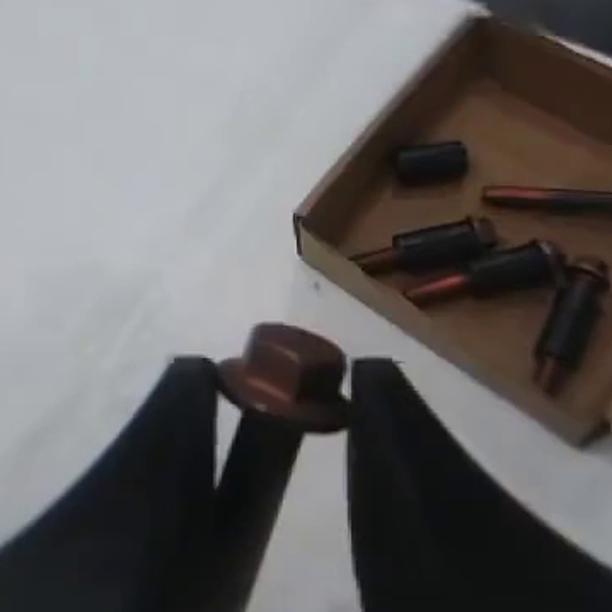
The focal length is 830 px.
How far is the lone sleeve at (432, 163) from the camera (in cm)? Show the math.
Actual size ~ 3.5 cm
Opposite edges: (395, 168), (467, 159)
Apparent size = sqrt((467 - 395)**2 + (168 - 159)**2) = 73 px
Depth = focal length * actual size / apparent size = 830 * 3.5 / 73 = 39.8 cm
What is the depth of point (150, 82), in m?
0.46
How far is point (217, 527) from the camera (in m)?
0.11
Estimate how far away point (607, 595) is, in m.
0.06
